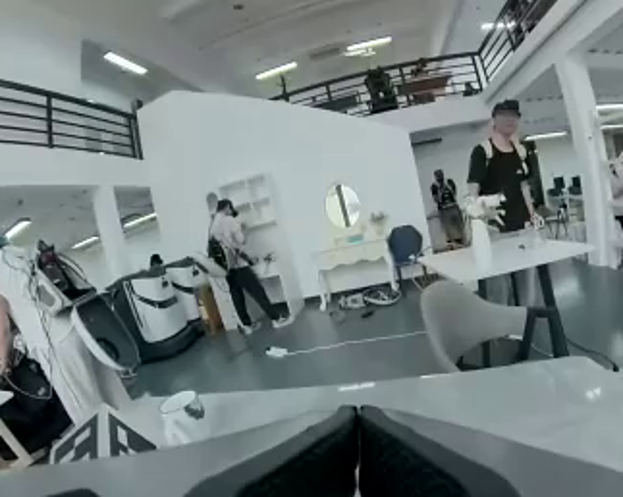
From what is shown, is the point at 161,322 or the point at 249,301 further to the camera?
the point at 249,301

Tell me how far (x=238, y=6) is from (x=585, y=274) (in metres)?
7.596

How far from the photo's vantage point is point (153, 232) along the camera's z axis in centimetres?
604.6

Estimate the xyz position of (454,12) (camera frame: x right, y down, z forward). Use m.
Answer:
(2.802, -5.098, 4.783)

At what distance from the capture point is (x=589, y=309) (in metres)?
1.731

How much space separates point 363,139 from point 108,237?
143.34 inches

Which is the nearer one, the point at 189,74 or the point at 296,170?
the point at 296,170

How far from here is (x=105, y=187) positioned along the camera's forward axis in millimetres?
3700

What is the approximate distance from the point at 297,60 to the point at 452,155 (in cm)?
493.7

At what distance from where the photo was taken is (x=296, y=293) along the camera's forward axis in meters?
3.861

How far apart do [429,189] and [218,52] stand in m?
6.276

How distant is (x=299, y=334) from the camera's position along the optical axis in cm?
305.0

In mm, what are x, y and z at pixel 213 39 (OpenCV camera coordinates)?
(-2476, -4965, 6178)

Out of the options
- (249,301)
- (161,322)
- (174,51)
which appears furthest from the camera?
(174,51)

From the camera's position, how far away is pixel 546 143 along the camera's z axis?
588.2cm

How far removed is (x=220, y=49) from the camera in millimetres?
6598

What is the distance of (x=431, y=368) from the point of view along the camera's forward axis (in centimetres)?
175.5

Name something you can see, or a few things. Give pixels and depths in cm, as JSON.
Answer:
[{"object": "cup", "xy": [184, 415], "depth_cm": 48.1}]
